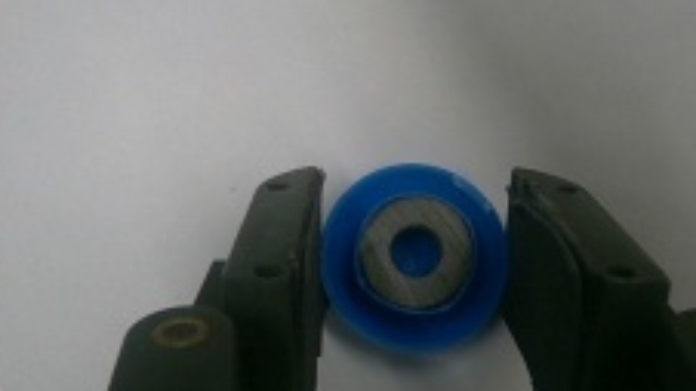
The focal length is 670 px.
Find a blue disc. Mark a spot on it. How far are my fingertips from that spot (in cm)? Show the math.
Where the fingertips would meet: at (415, 248), depth ≈ 11.2 cm
Blue disc: at (423, 318), depth ≈ 9.0 cm
Forward = object depth - fingertip depth = 9.0 - 11.2 = -2.2 cm
Right of the fingertips ≈ -0.1 cm
Down from the fingertips ≈ 0.8 cm
Distance = √(forward² + right² + down²) = √((-2.2)² + (-0.1)² + 0.8²) = 2.3 cm
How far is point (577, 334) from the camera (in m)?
0.074
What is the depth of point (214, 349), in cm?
6.8
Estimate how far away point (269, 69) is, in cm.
12.0
